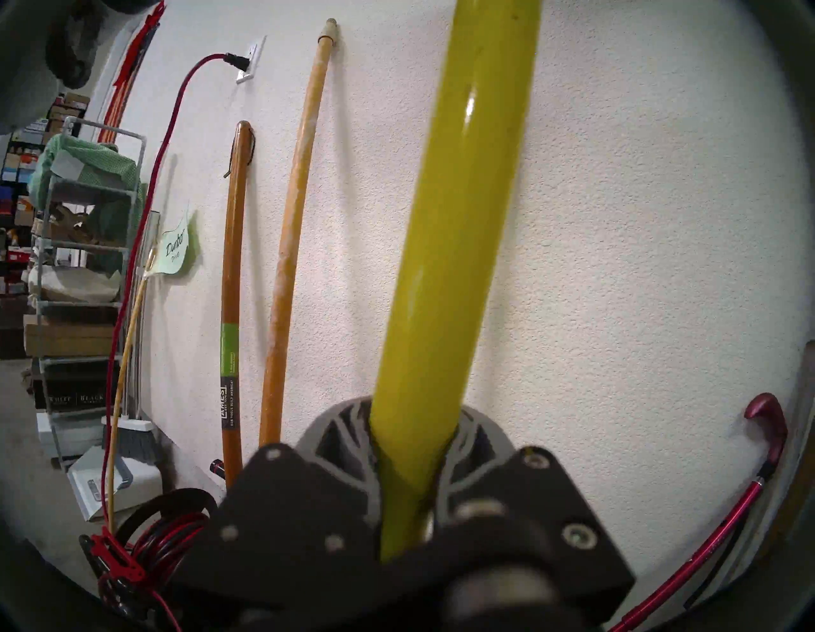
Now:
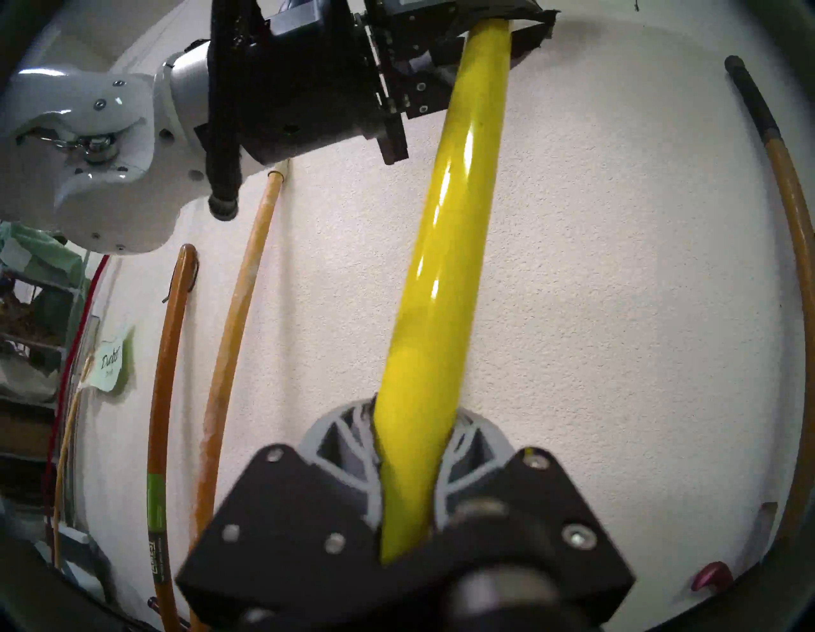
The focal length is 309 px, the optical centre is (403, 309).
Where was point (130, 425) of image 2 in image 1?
[199, 299]
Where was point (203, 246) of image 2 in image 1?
[259, 122]
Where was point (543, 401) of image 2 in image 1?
[597, 218]
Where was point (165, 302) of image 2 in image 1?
[226, 178]
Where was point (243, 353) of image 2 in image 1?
[306, 209]
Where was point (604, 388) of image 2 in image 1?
[655, 207]
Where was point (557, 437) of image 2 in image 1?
[609, 251]
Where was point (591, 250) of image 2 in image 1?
[640, 84]
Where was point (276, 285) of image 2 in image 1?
[334, 141]
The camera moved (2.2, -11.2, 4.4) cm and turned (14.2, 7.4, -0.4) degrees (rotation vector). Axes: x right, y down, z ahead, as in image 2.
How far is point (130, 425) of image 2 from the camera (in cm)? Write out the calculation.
Match in image 1: (199, 299)
Lens distortion: too large to triangulate
Depth by eye ≈ 55.6 cm
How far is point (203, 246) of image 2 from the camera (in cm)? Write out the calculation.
Match in image 1: (259, 122)
Lens distortion: too large to triangulate
Depth by eye ≈ 58.0 cm
